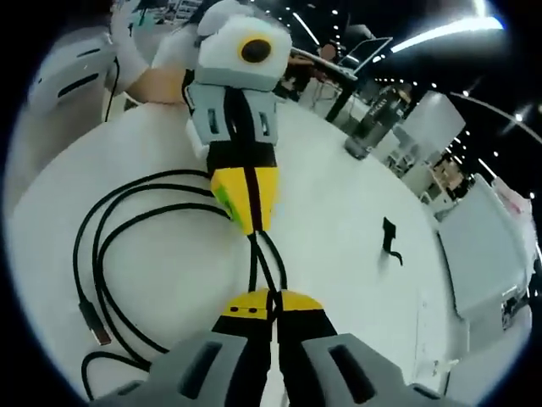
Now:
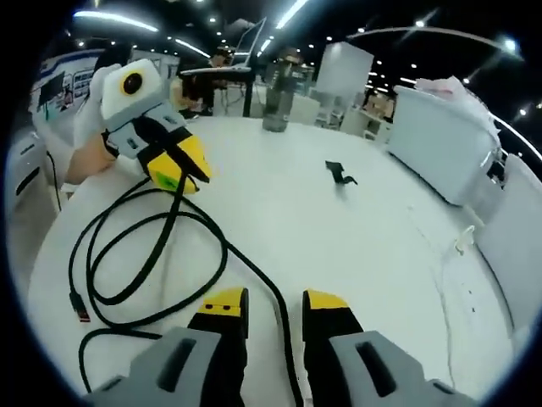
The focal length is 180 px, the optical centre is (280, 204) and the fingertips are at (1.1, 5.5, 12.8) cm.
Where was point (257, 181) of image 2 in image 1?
[316, 208]
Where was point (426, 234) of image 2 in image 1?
[420, 337]
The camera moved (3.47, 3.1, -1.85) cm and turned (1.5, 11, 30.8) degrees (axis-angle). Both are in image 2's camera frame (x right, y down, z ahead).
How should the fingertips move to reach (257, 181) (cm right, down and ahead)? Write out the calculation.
In image 1: (316, 208)
Lens distortion: small
With the camera's turn undone = (316, 208) rotated by (-1.5, -11, -30.8) degrees = (281, 203)
Parallax in x = 281 - 257 = 24 px
Pixels from centre = 281 - 280 = 1 px
Depth = (focal length * move right - pixels from centre * move ahead) / parallax = (180 * 3.47 - 1 * (-1.85)) / 24 = (624.6 - (-1.85)) / 24 = 626.45 / 24 = 26.1 cm
Right of the camera = (x - centre x) * depth / focal length = (257 - 280) * 26.1 / 180 = -3.3 cm
Down from the camera = (y - centre y) * depth / focal length = (181 - 204) * 26.1 / 180 = -3.3 cm
From the fingertips = (right, down, depth) - fingertips = (-3.3, -3.3, 26.1) - (1.1, 5.5, 12.8) = (-4.4, -8.8, 13.3) cm
Would closing now pinch that exact spot? no
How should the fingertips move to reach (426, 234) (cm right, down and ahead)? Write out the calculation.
In image 1: (420, 337)
Lens distortion: too large to triangulate
Estimated depth ≈ 22.4 cm
Right of the camera ≈ 24.6 cm
Down from the camera ≈ 5.1 cm
From the fingertips = (right, down, depth) - fingertips = (24.6, 5.1, 22.4) - (1.1, 5.5, 12.8) = (23.5, -0.4, 9.6) cm
Would closing now pinch that exact spot? no
